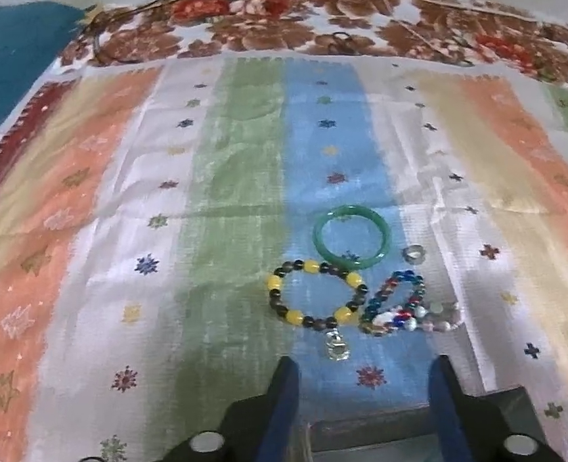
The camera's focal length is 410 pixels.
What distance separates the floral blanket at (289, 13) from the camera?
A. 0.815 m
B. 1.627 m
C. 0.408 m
A

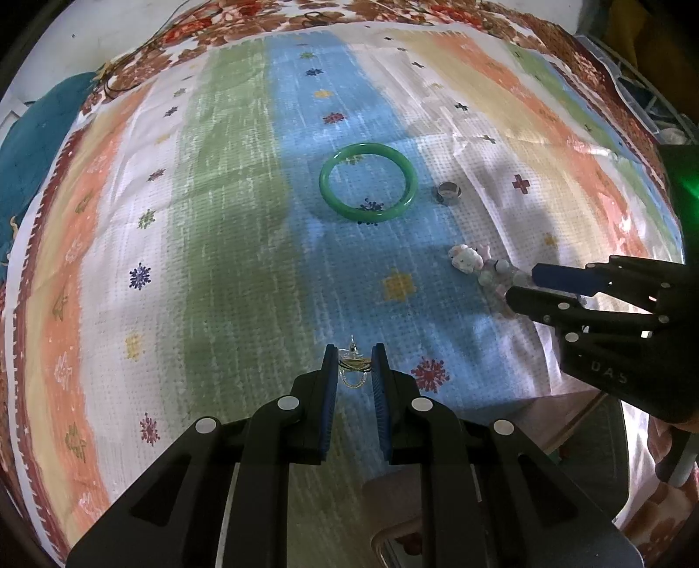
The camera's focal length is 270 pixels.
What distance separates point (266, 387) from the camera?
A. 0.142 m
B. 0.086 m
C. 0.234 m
A

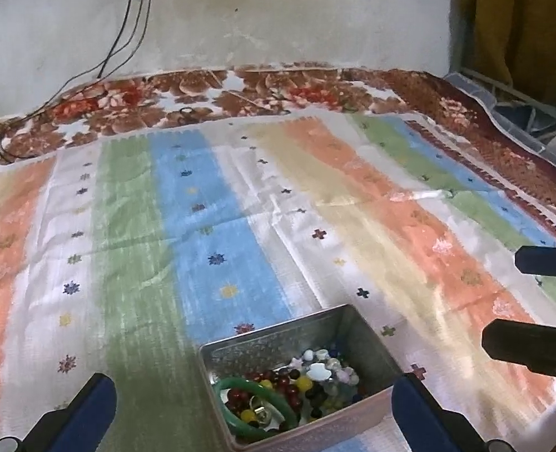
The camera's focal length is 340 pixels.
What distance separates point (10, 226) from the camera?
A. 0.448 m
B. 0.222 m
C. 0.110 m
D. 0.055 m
A

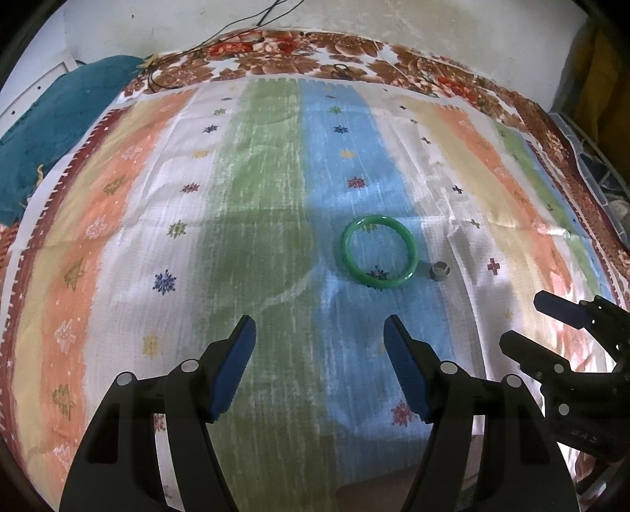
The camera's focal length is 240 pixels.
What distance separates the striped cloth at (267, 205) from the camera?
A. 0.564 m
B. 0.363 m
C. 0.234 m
C

